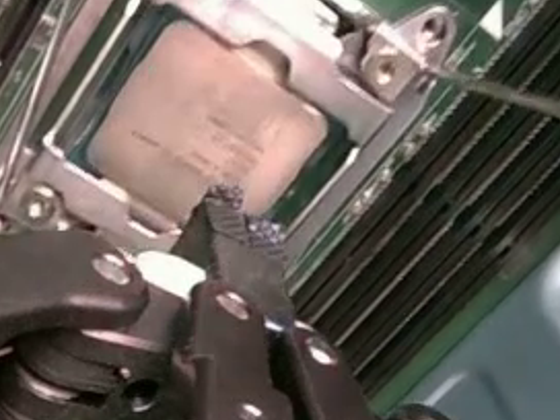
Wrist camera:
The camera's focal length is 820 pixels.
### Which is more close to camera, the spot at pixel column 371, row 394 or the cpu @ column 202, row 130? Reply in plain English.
For the spot at pixel column 371, row 394 versus the cpu @ column 202, row 130, closer to the camera is the cpu @ column 202, row 130.

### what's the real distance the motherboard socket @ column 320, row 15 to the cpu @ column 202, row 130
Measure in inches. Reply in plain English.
From the motherboard socket @ column 320, row 15 to the cpu @ column 202, row 130 it is 1.3 inches.

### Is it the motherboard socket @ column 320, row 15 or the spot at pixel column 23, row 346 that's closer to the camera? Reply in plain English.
Checking the motherboard socket @ column 320, row 15 against the spot at pixel column 23, row 346, the one with less depth is the spot at pixel column 23, row 346.

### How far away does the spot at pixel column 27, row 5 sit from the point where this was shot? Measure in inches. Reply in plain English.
The distance between the lens and the spot at pixel column 27, row 5 is 6.8 inches.

